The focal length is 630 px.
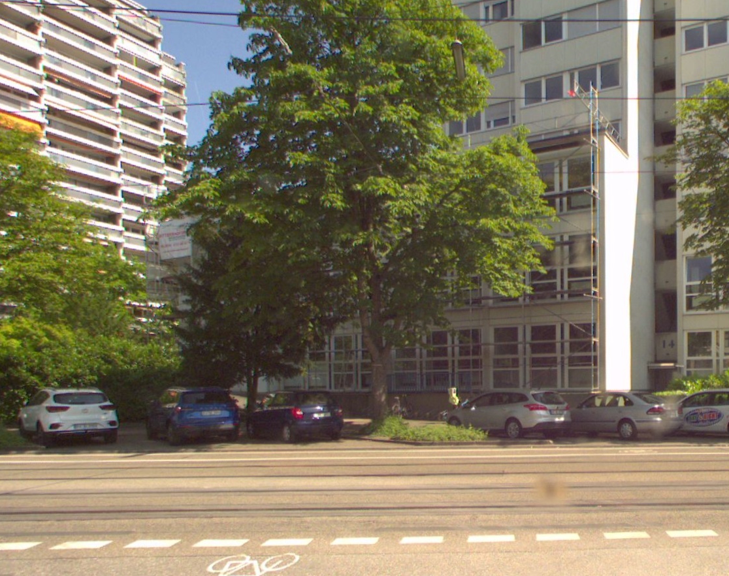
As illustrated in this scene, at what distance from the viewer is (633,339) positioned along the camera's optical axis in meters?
27.6

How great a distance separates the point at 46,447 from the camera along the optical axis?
19698 mm

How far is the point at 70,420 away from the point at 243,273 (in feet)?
19.8

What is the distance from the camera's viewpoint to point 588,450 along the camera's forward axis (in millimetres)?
13824

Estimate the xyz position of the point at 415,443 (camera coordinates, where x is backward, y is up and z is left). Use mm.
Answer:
(-16639, -3990, -1363)

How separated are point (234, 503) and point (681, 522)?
595cm

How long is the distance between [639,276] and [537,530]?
83.7 feet

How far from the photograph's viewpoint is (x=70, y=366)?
28991 mm

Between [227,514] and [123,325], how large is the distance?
4531 centimetres

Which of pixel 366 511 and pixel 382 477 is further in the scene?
pixel 382 477

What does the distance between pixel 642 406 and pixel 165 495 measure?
12153 mm

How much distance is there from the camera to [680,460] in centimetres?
1120

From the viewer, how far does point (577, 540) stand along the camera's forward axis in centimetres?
581

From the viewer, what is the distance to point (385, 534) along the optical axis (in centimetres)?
665

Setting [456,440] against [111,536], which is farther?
[456,440]

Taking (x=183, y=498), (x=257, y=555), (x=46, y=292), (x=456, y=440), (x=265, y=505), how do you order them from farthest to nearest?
(x=46, y=292) → (x=456, y=440) → (x=183, y=498) → (x=265, y=505) → (x=257, y=555)

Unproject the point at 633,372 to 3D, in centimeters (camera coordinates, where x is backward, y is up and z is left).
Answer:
(-2740, -359, -1243)

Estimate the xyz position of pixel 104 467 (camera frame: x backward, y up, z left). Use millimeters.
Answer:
(-14371, -3688, 5056)

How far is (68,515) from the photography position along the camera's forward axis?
28.9 feet

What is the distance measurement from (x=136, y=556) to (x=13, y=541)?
1.88 meters

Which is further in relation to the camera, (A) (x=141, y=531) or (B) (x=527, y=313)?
(B) (x=527, y=313)

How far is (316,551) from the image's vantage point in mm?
6243

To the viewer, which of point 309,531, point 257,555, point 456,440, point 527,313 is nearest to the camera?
point 257,555
